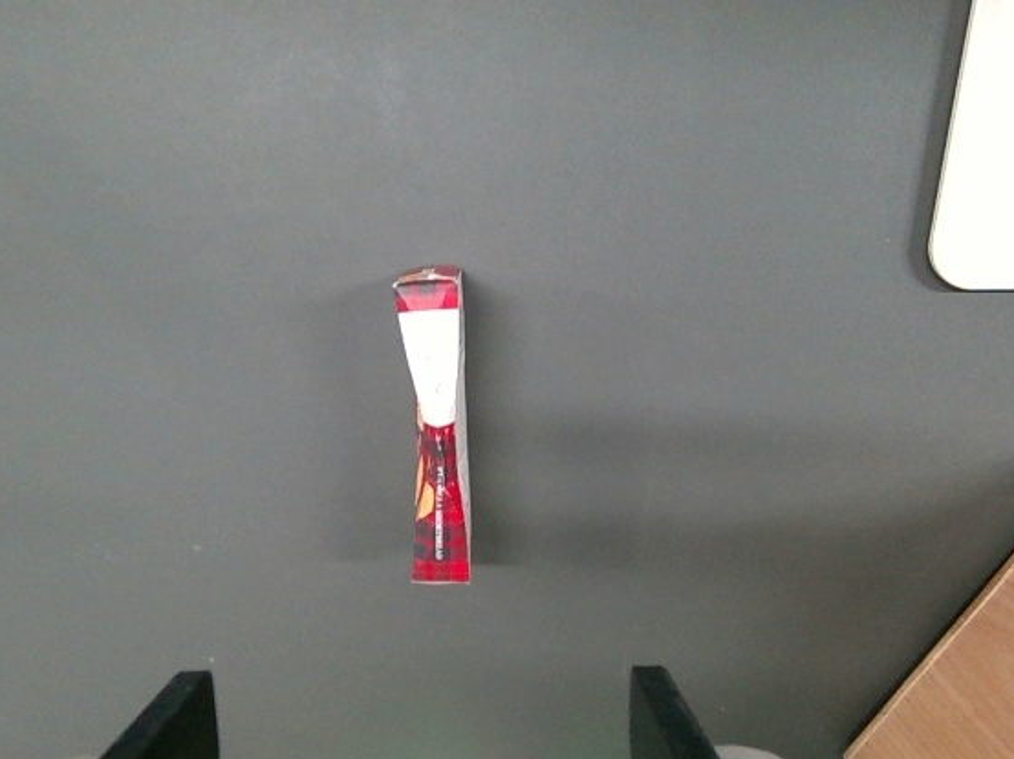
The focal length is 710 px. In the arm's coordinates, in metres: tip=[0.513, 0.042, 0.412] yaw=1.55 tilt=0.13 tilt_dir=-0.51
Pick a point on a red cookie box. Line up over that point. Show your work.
Red cookie box: at (438, 425)
Where the gripper would land: (482, 370)
Offset right in the image ≈ -0.026 m
Offset up in the image ≈ -0.019 m
Image right, in the arm's axes = (cos(yaw), sin(yaw)) = (cos(1.55), sin(1.55)) = (0.021, 1.000)
Image up, in the arm's axes = (-sin(yaw), cos(yaw)) = (-1.000, 0.021)
Move = offset right · image right + offset up · image up = -0.026 · (0.021, 1.000) + (-0.019) · (-1.000, 0.021) = (0.018, -0.026) m
New position = tip + move = (0.513, 0.042) + (0.018, -0.026) = (0.531, 0.016) m
Distance to move = √(0.018² + (-0.026)²) = 0.032 m
Lined up before moving (within 0.02 m)? 0.032 ≥ 0.02, so no
